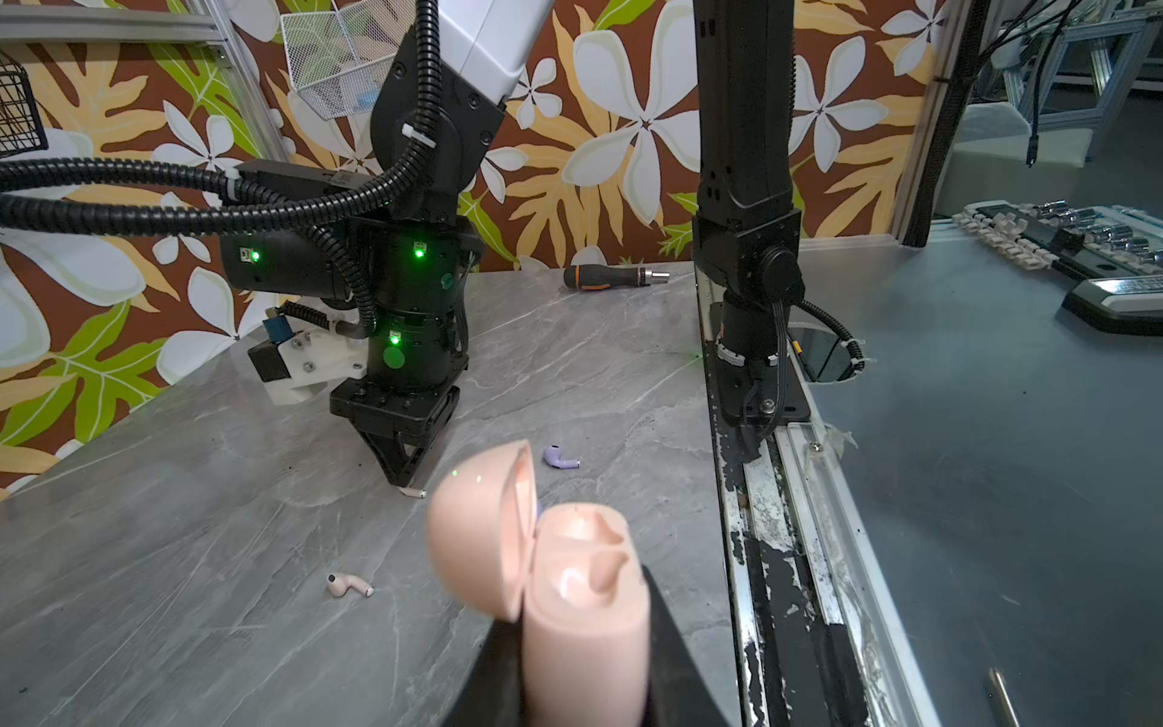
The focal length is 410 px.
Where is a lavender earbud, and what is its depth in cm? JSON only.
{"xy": [551, 455], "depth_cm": 35.6}
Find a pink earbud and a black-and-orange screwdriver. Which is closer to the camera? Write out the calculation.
Pink earbud: pixel (341, 581), depth: about 28.5 cm
Black-and-orange screwdriver: pixel (583, 276), depth: about 59.8 cm
Depths: 28.5 < 59.8
Closer to the camera: pink earbud
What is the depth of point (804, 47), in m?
0.515
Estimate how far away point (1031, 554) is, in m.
0.248
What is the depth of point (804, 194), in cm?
60.6
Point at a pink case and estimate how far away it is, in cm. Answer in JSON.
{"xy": [587, 667], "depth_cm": 5.9}
